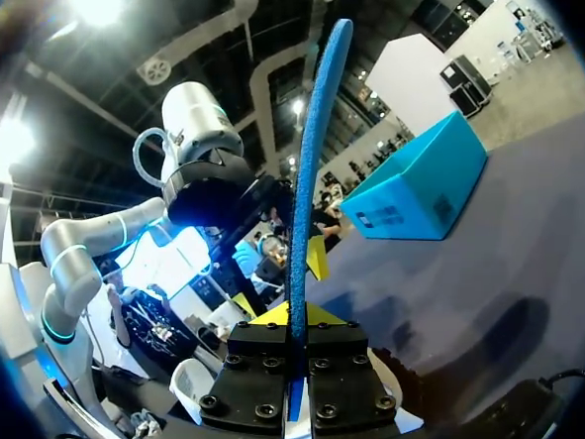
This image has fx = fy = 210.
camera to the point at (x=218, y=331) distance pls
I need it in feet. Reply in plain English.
It's roughly 11.6ft from the lens.
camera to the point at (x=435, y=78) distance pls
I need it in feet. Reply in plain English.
It's roughly 11.3ft from the lens.
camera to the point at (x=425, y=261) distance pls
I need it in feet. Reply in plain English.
It's roughly 1.0ft from the lens.
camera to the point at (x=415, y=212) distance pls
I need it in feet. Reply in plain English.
It's roughly 1.1ft from the lens.
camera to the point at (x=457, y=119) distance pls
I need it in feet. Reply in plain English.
It's roughly 1.1ft from the lens.
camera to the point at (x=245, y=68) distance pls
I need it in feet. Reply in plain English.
It's roughly 16.0ft from the lens.
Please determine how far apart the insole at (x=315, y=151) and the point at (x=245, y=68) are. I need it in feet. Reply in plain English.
It's about 21.9ft.
